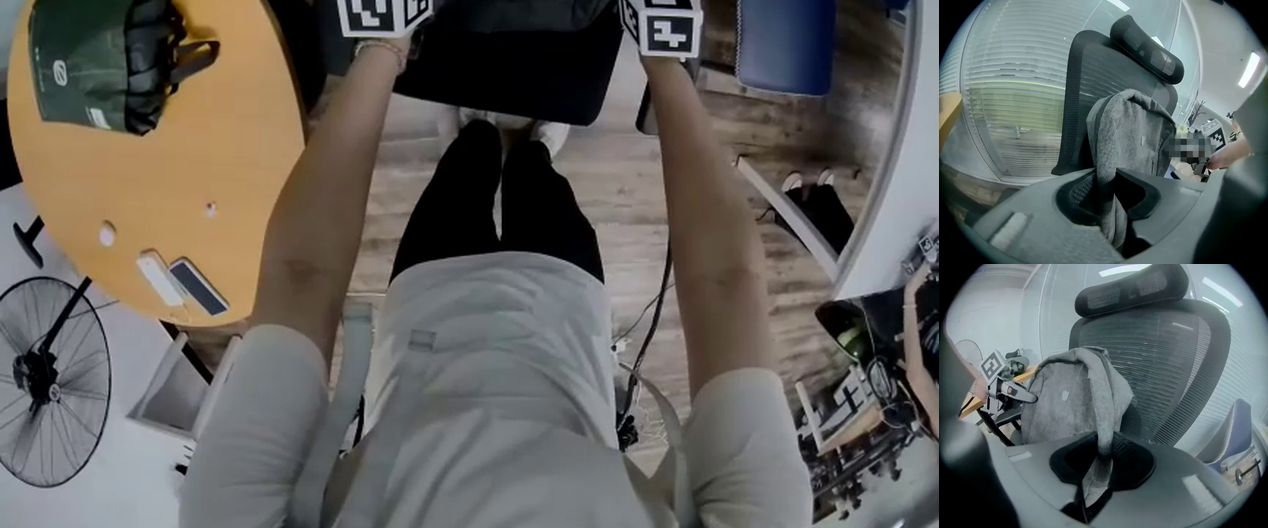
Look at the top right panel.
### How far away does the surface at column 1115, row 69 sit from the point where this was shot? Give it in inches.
About 9.0 in

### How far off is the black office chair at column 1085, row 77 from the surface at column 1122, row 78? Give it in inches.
About 5.4 in

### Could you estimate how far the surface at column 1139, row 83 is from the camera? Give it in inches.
About 10.9 in

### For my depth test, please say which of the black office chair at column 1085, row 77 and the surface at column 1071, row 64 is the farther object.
The black office chair at column 1085, row 77

